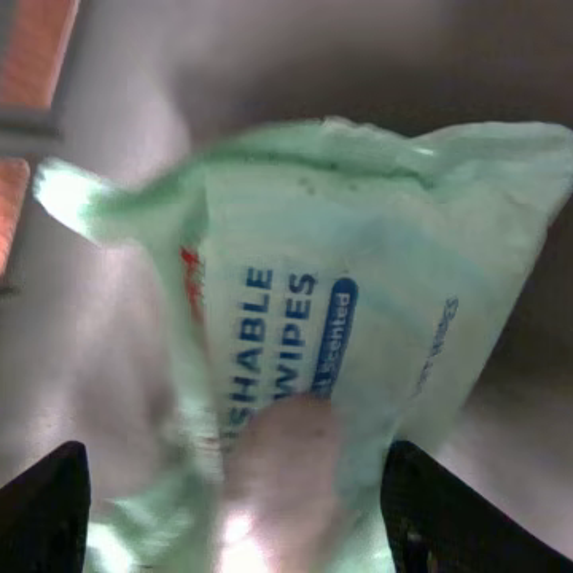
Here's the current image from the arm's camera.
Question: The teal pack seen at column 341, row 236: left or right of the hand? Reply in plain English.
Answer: Measured against the claw, the teal pack seen at column 341, row 236 lies right.

